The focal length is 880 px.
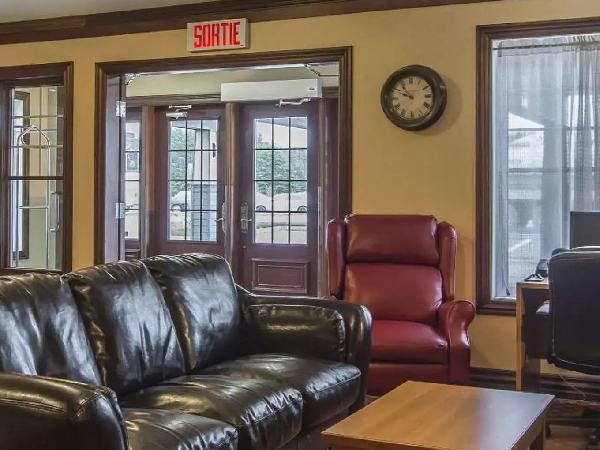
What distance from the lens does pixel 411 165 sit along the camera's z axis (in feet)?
17.7

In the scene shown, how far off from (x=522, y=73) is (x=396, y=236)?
1433mm

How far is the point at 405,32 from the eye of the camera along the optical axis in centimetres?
537

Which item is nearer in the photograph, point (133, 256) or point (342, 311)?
point (342, 311)

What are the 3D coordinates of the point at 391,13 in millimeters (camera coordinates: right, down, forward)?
(560, -1297, 5394)

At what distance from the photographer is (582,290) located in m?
4.14

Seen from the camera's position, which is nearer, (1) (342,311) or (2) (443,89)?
(1) (342,311)

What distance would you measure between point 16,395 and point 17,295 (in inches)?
24.9

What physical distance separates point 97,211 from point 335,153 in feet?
7.98

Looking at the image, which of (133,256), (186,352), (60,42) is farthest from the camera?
(133,256)

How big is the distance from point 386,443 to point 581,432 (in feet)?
7.80

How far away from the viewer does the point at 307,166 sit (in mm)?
7996

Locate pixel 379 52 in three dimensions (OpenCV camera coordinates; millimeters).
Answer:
(486, -1064, 5423)

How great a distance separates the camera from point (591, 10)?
4.99m

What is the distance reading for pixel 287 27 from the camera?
568 cm

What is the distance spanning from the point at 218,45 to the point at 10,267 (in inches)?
98.1

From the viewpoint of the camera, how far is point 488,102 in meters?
5.22

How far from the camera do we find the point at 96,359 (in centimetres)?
312

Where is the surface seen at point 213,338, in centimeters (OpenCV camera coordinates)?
(-37, 49, 379)

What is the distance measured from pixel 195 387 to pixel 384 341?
1.64 meters

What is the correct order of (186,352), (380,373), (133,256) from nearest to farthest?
(186,352)
(380,373)
(133,256)

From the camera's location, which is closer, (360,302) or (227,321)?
(227,321)

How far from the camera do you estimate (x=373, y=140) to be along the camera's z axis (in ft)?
18.0
